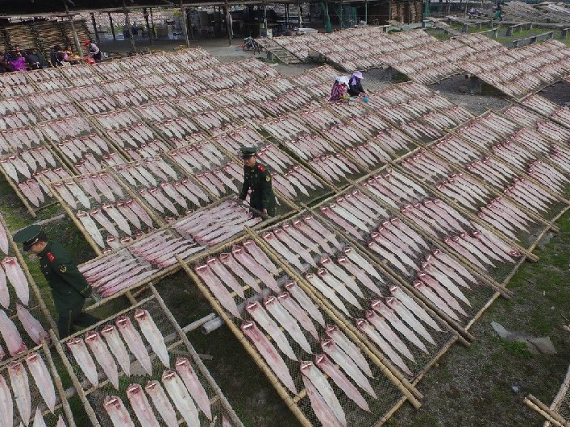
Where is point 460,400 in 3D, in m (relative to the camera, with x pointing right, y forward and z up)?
(2.75, 6.47, -2.95)

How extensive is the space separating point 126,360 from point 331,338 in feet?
9.87

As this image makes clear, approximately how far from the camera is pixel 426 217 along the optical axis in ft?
30.4

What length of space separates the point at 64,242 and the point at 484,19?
178ft

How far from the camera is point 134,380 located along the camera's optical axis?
5.59m

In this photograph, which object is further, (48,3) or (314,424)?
(48,3)

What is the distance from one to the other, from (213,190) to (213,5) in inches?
1095

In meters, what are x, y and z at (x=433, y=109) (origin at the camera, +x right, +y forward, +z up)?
(5.64, 15.64, 3.96)

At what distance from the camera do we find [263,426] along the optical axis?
601cm

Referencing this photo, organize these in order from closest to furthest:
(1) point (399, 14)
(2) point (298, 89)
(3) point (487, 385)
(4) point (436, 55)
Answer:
1. (3) point (487, 385)
2. (2) point (298, 89)
3. (4) point (436, 55)
4. (1) point (399, 14)

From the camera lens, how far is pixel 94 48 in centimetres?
2480

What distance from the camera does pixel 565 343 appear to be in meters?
7.52

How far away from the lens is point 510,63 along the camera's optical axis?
2296 centimetres

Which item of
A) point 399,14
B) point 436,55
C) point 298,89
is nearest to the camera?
point 298,89

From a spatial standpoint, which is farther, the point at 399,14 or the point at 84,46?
the point at 399,14

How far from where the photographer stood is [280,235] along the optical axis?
757 cm

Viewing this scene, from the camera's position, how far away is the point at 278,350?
6.13 metres

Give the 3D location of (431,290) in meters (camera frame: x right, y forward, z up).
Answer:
(2.72, 7.64, -1.44)

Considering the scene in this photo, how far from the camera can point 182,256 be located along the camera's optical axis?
7208 millimetres

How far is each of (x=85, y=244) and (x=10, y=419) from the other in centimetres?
510

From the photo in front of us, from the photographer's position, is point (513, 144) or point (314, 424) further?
point (513, 144)

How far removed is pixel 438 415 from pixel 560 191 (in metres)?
8.55

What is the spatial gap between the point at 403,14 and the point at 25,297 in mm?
49085
